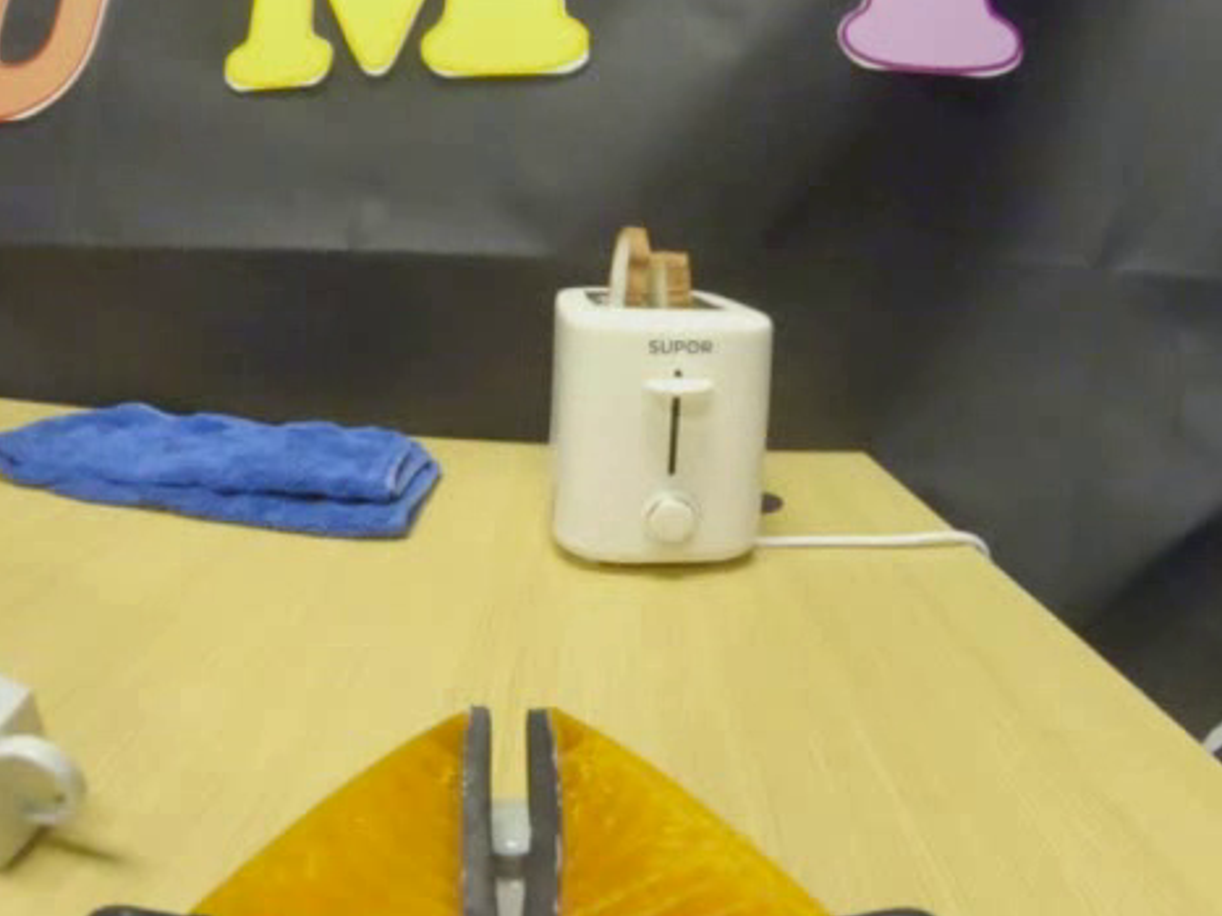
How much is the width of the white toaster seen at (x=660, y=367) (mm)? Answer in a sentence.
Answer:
The true width of the white toaster seen at (x=660, y=367) is 121 millimetres.
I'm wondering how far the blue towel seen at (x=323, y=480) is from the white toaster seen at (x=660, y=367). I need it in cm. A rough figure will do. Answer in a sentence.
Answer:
The distance separating the white toaster seen at (x=660, y=367) and the blue towel seen at (x=323, y=480) is roughly 24 centimetres.
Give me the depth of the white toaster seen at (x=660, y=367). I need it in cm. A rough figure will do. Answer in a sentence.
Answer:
The white toaster seen at (x=660, y=367) appears at a camera distance of 45 centimetres.
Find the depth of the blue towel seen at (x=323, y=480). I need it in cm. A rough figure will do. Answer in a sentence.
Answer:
Looking through the camera, the blue towel seen at (x=323, y=480) is about 54 centimetres away.
